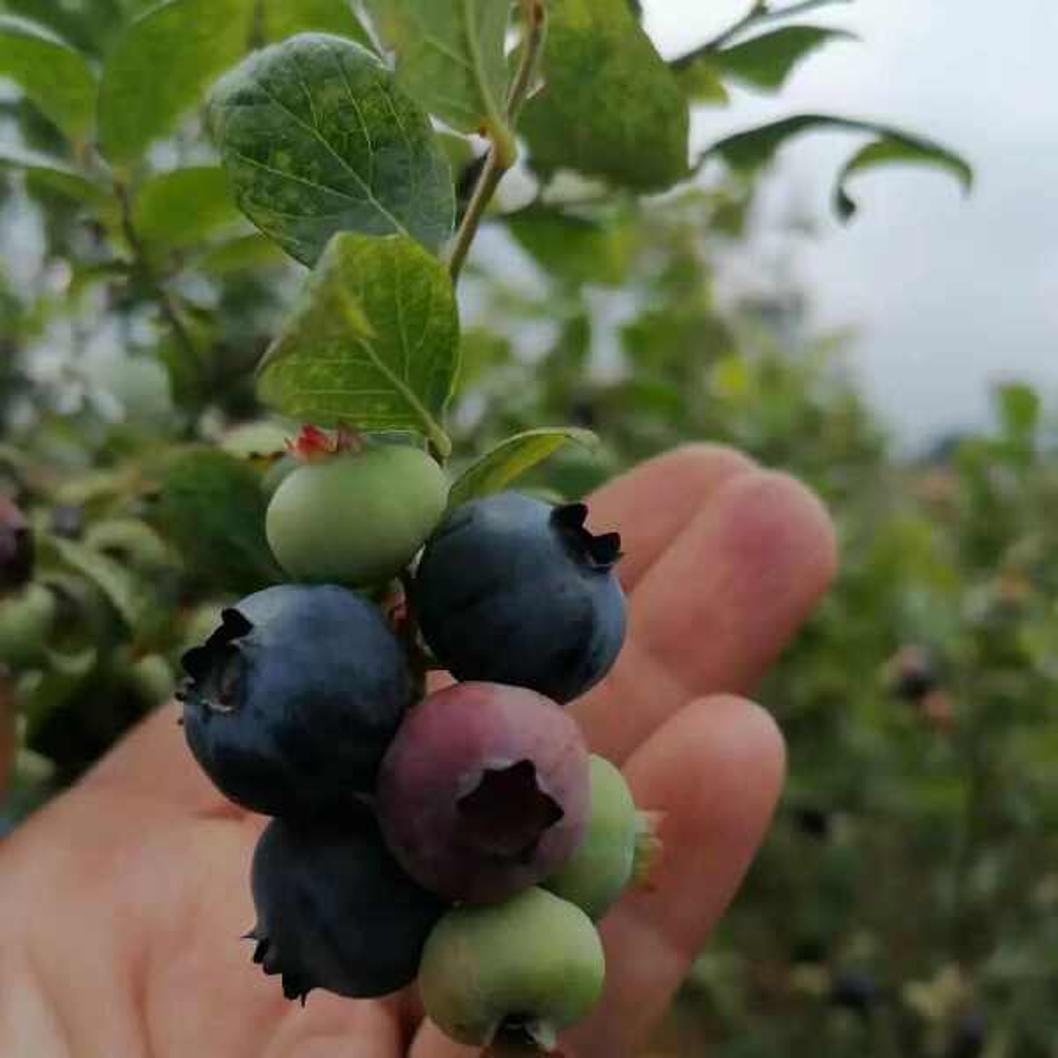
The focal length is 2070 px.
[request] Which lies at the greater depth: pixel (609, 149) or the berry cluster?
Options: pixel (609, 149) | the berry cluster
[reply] pixel (609, 149)
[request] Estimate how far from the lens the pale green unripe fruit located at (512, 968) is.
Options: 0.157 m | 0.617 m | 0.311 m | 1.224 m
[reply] 0.157 m
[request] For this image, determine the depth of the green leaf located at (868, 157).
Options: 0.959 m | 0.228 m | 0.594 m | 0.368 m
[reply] 0.228 m
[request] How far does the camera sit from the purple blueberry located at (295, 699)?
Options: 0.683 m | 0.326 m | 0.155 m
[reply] 0.155 m
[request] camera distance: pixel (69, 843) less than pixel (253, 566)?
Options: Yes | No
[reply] No
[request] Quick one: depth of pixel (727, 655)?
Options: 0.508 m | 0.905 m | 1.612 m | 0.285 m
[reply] 0.285 m
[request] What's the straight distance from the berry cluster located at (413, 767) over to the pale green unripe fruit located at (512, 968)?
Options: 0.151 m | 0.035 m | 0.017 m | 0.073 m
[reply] 0.017 m
